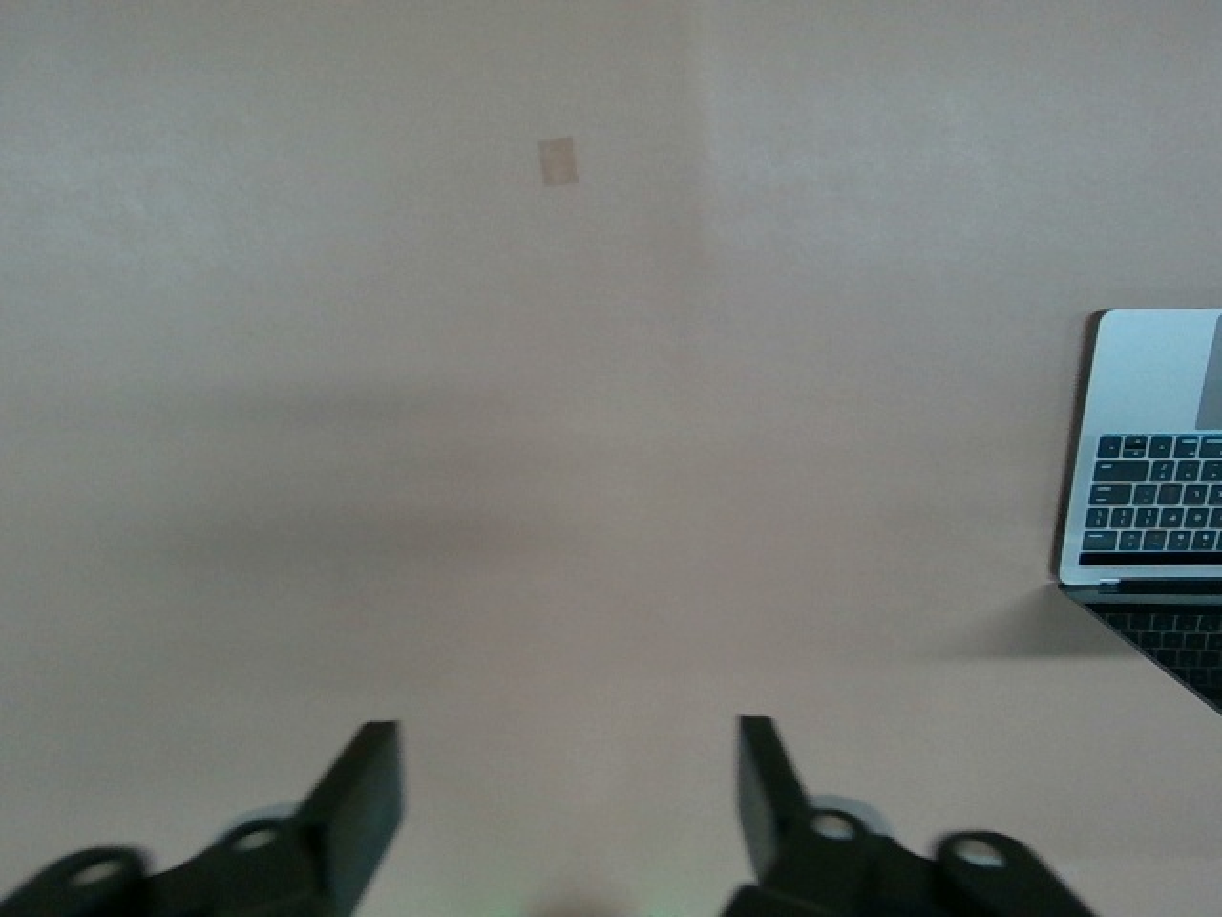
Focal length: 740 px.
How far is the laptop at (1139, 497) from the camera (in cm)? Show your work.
Real span ≈ 23.7 cm
Edge pixels: (1139, 310), (1139, 648)
Span in the image = 648 − 310 = 338 px
Depth = focal length × real span ÷ span in the image = 740 × 23.7 ÷ 338 = 51.9 cm
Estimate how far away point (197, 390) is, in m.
0.541
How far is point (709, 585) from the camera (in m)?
0.579
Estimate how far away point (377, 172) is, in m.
0.502
